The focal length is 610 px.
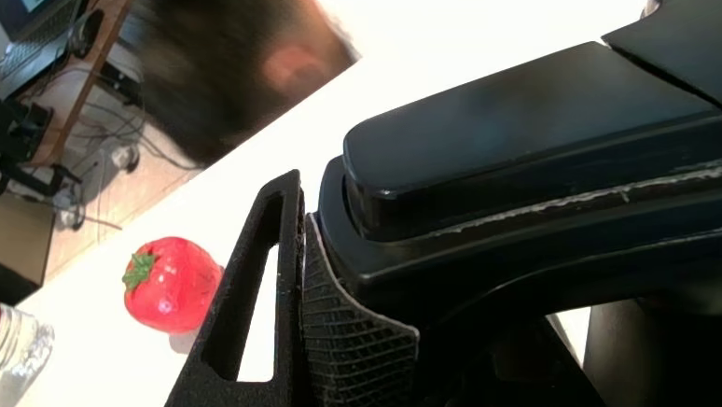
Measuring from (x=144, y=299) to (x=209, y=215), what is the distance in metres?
0.130

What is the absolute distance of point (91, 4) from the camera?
1213 mm

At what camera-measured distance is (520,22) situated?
0.446 m

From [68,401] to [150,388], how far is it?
12.4 centimetres

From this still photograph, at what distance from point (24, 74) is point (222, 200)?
88.7 centimetres

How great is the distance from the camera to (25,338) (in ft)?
1.937

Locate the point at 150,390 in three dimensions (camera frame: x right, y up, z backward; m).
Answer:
(-0.177, -0.156, -0.486)

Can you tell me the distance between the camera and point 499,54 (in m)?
0.446

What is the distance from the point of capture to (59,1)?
1292mm

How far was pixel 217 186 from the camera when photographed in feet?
1.884

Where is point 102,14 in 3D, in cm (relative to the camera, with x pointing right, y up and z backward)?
(-50.7, 36.9, -114.8)

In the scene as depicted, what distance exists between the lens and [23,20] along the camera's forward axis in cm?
134.4

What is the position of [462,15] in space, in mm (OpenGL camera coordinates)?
(76, 146, -483)

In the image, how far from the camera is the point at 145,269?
45.7 cm

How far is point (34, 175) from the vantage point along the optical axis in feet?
3.690
